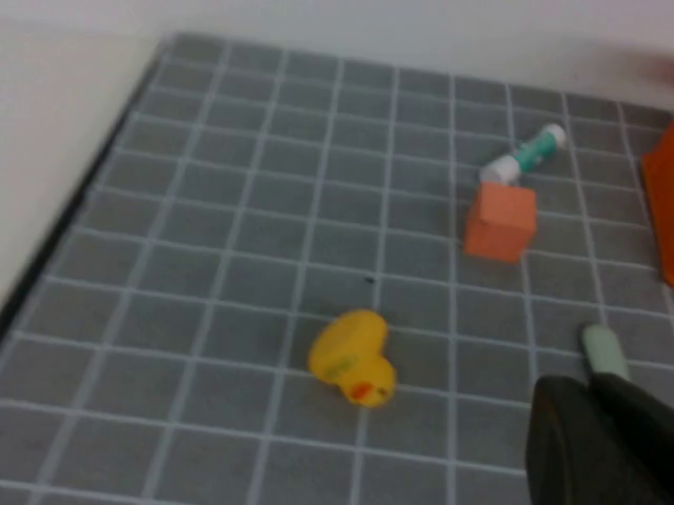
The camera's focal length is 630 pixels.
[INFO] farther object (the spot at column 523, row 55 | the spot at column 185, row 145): the spot at column 523, row 55
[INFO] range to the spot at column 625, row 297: 427 mm
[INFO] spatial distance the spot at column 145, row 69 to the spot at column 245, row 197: 174 mm
